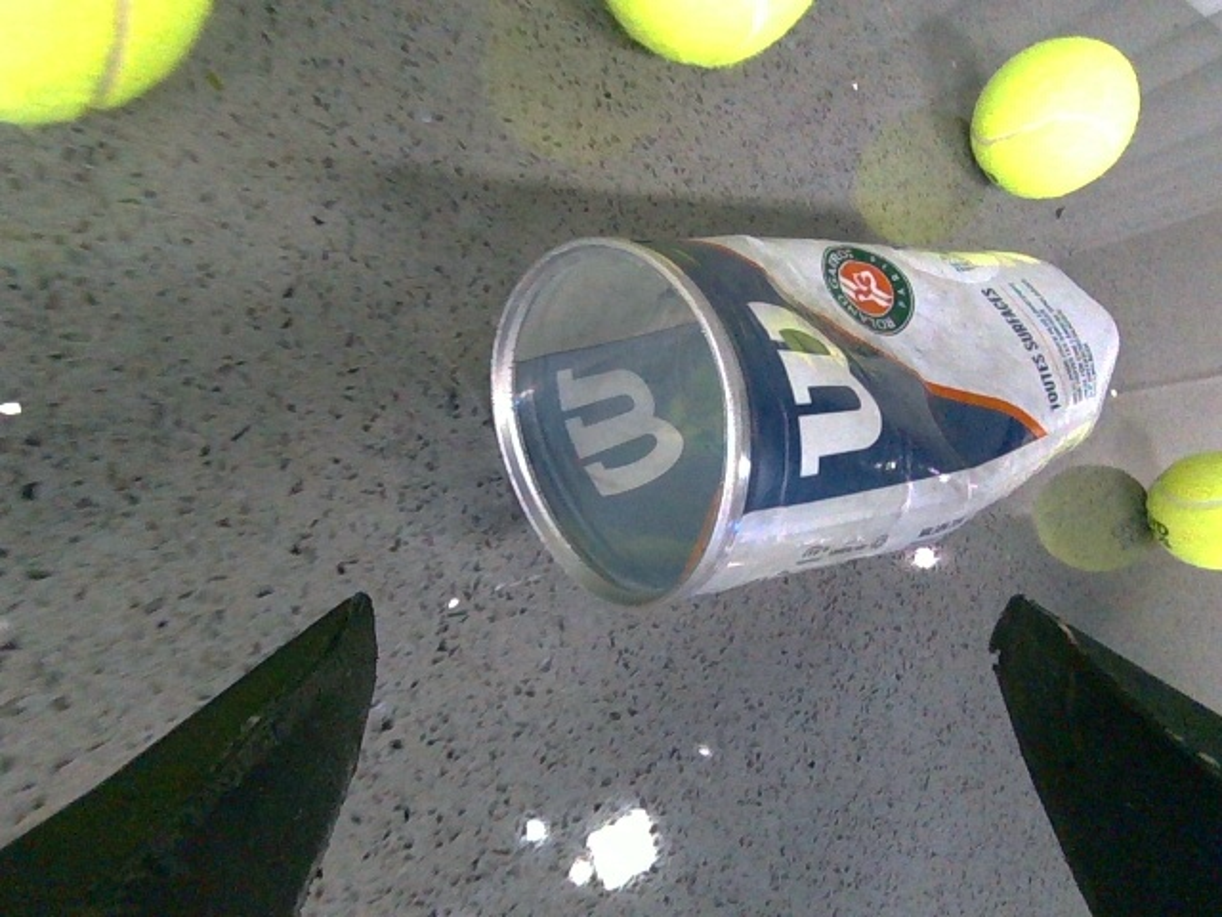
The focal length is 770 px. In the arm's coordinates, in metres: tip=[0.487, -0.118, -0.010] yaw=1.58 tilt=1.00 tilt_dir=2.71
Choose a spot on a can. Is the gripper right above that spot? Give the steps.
Can: at (728, 411)
Going straight down, the gripper lands at: (436, 668)
Error right in the picture ≈ 0.017 m
Error up in the picture ≈ 0.039 m
Picture right, in the arm's axes = (cos(yaw), sin(yaw)) = (cos(1.58), sin(1.58)) = (-0.009, 1.000)
Picture up, in the arm's axes = (-sin(yaw), cos(yaw)) = (-1.000, -0.009)
Move = error right × picture right + error up × picture up = 0.017 × (-0.009, 1.000) + 0.039 × (-1.000, -0.009) = (-0.039, 0.017) m
Target = tip + move = (0.487, -0.118) + (-0.039, 0.017) = (0.448, -0.101) m
Length of the move = √((-0.039)² + 0.017²) = 0.043 m
Lined up (within 0.02 m)? 0.043 ≥ 0.02, so no
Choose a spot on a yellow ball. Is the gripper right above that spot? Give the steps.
Yellow ball: at (1054, 123)
Going straight down, the gripper lands at: (436, 668)
Error right in the picture ≈ 0.236 m
Error up in the picture ≈ 0.242 m
Picture right, in the arm's axes = (cos(yaw), sin(yaw)) = (cos(1.58), sin(1.58)) = (-0.009, 1.000)
Picture up, in the arm's axes = (-sin(yaw), cos(yaw)) = (-1.000, -0.009)
Move = error right × picture right + error up × picture up = 0.236 × (-0.009, 1.000) + 0.242 × (-1.000, -0.009) = (-0.244, 0.234) m
Target = tip + move = (0.487, -0.118) + (-0.244, 0.234) = (0.243, 0.116) m
Length of the move = √((-0.244)² + 0.234²) = 0.338 m
Lined up (within 0.02 m)? 0.338 ≥ 0.02, so no
